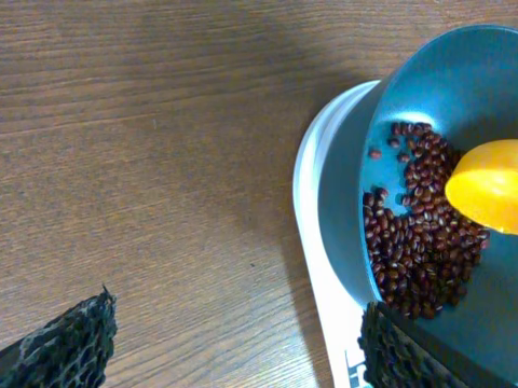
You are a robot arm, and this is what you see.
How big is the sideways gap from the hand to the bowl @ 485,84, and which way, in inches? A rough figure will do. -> Right: 6 inches.
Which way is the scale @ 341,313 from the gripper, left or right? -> Right.
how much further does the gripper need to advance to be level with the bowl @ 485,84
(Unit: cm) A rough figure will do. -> 14 centimetres.
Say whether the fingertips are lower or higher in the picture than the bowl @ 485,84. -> Lower.
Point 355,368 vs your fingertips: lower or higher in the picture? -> Lower.
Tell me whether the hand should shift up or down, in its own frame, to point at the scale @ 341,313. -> Down.
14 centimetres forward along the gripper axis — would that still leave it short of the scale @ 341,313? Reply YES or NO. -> NO.
